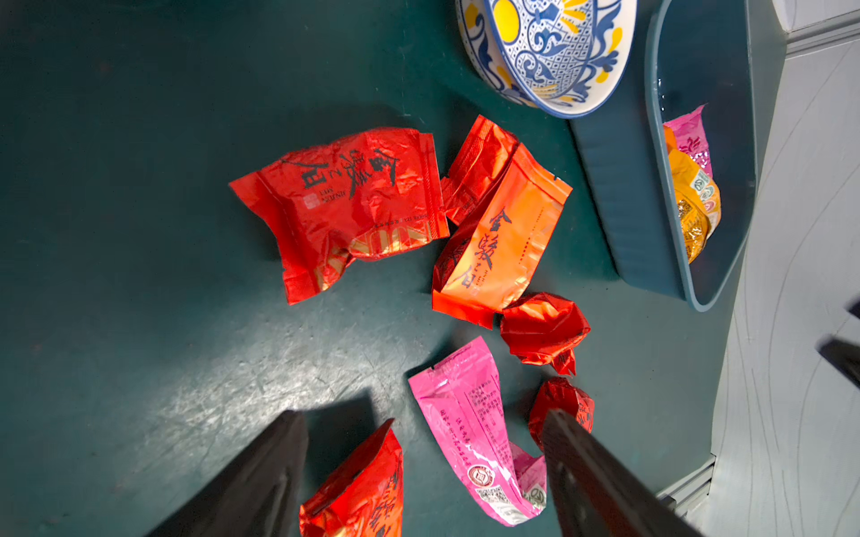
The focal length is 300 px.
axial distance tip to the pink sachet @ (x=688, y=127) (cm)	20.4
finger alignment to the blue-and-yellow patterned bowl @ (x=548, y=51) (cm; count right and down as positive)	[+7.7, -11.4]
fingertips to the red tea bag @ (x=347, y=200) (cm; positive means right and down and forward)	[-3.4, -5.2, +6.3]
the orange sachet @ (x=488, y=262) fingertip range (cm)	9.9
